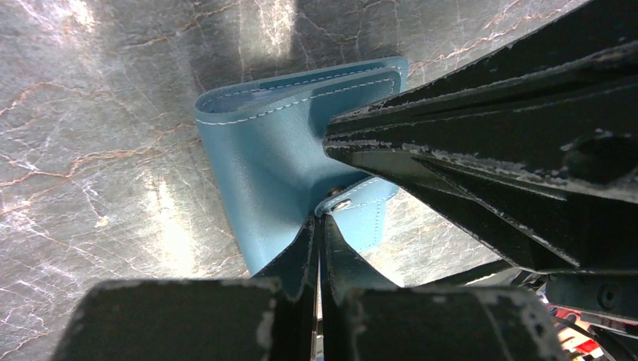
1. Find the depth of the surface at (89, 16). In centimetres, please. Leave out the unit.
8.4
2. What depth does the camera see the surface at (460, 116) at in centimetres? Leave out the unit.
7.3
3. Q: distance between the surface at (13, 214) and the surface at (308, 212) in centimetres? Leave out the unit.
10.5
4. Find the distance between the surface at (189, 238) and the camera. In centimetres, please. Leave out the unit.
15.2
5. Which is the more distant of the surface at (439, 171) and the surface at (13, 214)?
surface at (13, 214)
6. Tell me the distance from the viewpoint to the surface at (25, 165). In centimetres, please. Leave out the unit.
10.3
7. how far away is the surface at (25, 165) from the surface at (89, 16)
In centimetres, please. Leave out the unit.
5.5
